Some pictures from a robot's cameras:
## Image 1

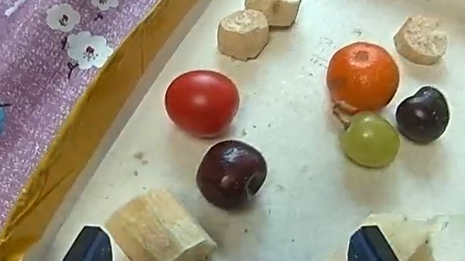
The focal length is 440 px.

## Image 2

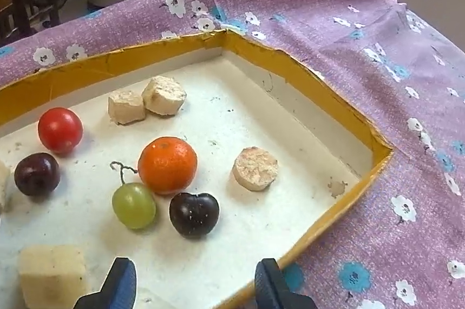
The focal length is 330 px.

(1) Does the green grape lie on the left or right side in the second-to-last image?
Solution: Right.
